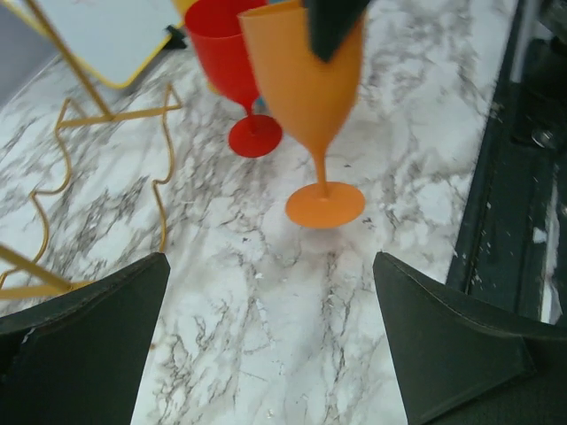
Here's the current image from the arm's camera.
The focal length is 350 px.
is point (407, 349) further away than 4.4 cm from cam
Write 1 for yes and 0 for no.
1

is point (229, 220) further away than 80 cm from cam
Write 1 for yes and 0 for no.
0

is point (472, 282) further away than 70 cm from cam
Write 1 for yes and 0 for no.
0

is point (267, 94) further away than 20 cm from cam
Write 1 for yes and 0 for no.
1

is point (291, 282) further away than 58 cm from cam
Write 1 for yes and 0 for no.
0

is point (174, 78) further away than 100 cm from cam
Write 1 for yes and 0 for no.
0

